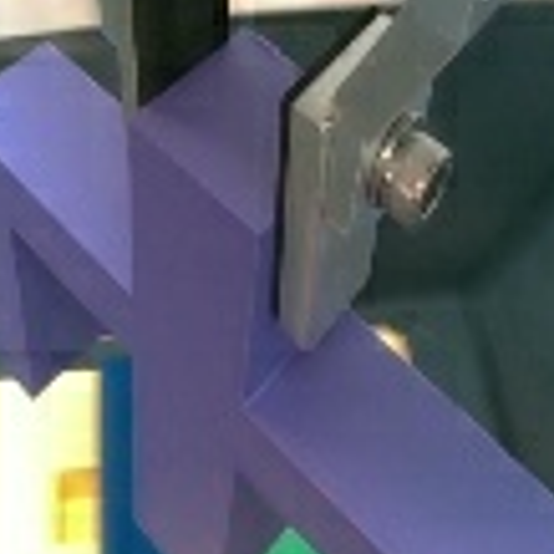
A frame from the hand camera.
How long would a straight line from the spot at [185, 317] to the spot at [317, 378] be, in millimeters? Straight line: 28 millimeters.
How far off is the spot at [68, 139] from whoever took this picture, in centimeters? Looks like 18.9 centimeters.
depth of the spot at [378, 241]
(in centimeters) It's roughly 51.3 centimeters from the lens.
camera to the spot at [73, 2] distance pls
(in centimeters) Estimated at 55.4 centimeters.
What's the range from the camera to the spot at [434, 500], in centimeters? 14.7 centimeters, roughly.
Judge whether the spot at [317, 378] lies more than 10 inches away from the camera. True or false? false
